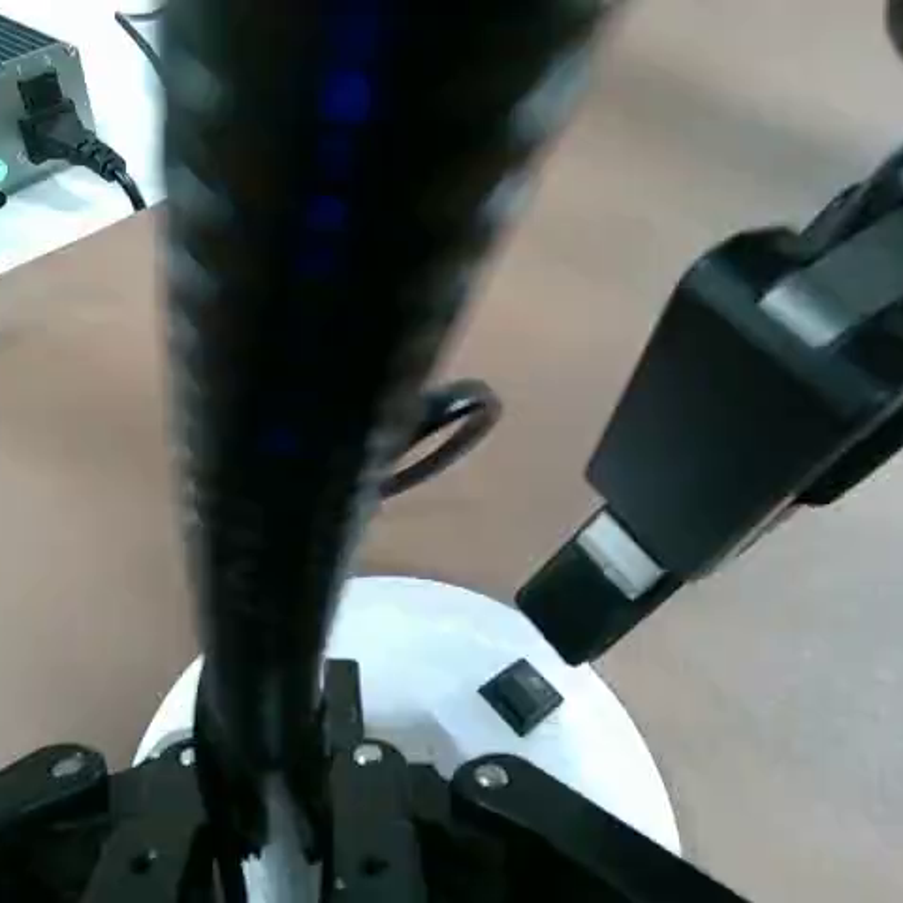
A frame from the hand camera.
Sweeping left in the camera image, does the gripper travel away from or toward the switch? Answer: away from
A gripper heading camera-left to come level with the switch halts here. Which error is this, stopped short or overshot? Answer: overshot
